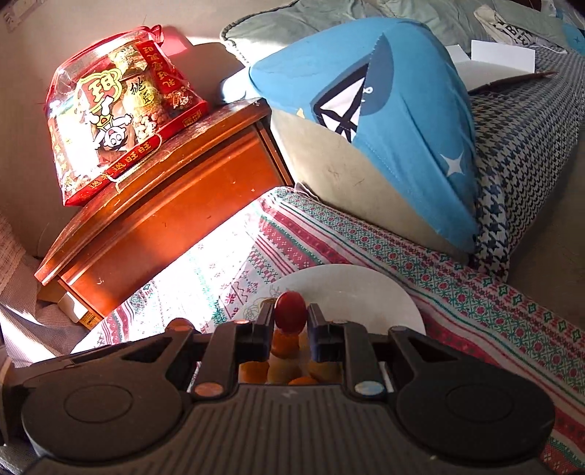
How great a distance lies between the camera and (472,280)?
0.203 metres

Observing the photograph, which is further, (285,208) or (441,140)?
(285,208)

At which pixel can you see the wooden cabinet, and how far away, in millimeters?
(176,205), 398 millimeters

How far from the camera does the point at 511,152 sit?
25.8 centimetres

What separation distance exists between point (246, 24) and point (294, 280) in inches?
23.99

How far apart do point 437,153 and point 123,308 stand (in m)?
0.483

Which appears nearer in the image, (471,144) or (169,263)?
(471,144)

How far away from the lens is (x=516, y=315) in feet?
0.520

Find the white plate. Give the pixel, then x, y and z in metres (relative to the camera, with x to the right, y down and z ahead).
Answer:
(366, 289), at (0.074, 0.041, 0.249)

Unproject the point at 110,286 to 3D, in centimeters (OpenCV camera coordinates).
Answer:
(-30.9, 7.0, 39.6)

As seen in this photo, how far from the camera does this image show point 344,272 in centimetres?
27.2

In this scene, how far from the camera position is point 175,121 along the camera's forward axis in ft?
1.611

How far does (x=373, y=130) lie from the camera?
21.2cm

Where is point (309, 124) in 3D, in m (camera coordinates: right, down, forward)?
(0.026, -0.145, 0.303)

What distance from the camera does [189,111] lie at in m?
0.494

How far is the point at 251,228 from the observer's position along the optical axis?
0.426 meters

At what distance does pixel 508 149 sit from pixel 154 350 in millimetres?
415

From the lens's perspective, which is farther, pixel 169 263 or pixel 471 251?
pixel 169 263

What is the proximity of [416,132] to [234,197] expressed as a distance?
322 millimetres
